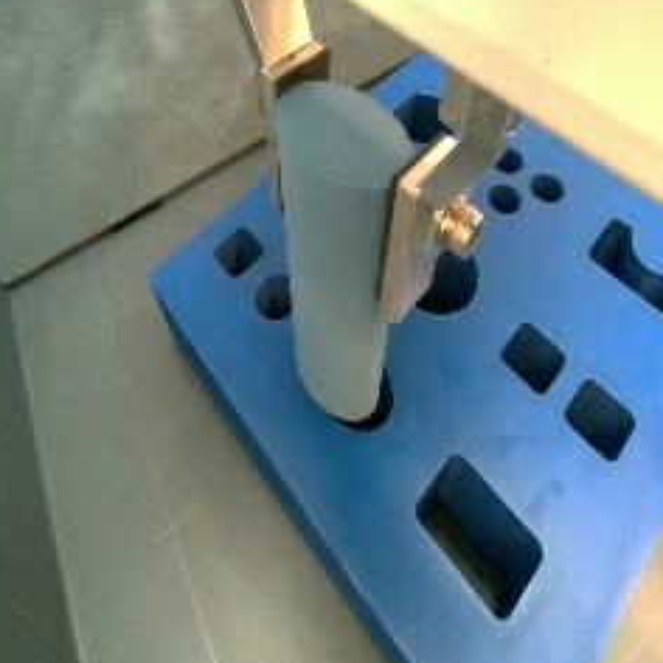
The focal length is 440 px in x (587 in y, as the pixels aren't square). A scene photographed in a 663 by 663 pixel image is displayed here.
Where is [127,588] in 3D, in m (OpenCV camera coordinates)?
(-0.100, 0.095, 0.211)

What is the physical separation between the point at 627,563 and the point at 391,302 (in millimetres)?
122

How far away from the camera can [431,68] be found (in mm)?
310

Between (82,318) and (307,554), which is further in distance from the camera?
(82,318)

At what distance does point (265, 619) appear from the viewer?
0.672 ft

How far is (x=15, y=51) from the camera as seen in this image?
0.279 m

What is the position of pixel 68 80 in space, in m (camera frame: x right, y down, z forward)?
(-0.180, -0.130, 0.292)

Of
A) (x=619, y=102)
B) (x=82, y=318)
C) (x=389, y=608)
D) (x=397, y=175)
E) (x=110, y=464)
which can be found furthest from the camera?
(x=82, y=318)

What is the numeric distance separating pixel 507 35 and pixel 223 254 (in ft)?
0.656

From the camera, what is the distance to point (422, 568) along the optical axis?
0.546ft

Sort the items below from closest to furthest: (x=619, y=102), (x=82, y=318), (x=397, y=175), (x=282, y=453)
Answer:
1. (x=619, y=102)
2. (x=397, y=175)
3. (x=282, y=453)
4. (x=82, y=318)

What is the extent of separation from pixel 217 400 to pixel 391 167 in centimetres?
15.8

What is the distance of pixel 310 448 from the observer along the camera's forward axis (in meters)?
0.189

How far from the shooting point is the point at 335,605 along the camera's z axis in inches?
8.14

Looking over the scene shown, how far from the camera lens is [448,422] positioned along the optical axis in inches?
7.58

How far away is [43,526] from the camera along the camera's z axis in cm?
22.0

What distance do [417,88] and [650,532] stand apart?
23.2cm

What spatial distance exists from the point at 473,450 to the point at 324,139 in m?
0.120

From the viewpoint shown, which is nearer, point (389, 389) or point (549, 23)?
point (549, 23)

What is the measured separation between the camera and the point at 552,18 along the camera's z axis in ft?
0.208

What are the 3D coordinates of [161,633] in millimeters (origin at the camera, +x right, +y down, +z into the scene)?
(-80, 106, 203)

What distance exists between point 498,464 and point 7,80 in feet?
1.117
